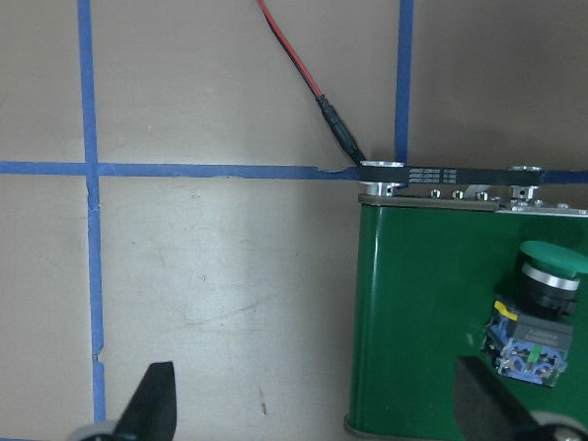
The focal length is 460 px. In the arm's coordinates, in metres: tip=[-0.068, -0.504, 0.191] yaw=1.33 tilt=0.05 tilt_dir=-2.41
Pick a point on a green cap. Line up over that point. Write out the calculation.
Green cap: at (562, 262)
Spot straight below the gripper: (303, 257)
Offset right in the image: about 0.155 m
Offset up in the image: about 0.010 m
Image right, in the arm's axes = (cos(yaw), sin(yaw)) = (cos(1.33), sin(1.33)) = (0.238, 0.971)
Image up, in the arm's axes = (-sin(yaw), cos(yaw)) = (-0.971, 0.238)
Move = offset right * image right + offset up * image up = 0.155 * (0.238, 0.971) + 0.010 * (-0.971, 0.238) = (0.027, 0.153) m
Goal = tip + move = (-0.068, -0.504) + (0.027, 0.153) = (-0.041, -0.351) m
Length of the move = sqrt(0.027^2 + 0.153^2) = 0.155 m
Lined up already (within 0.02 m)? 0.155 >= 0.02, so no
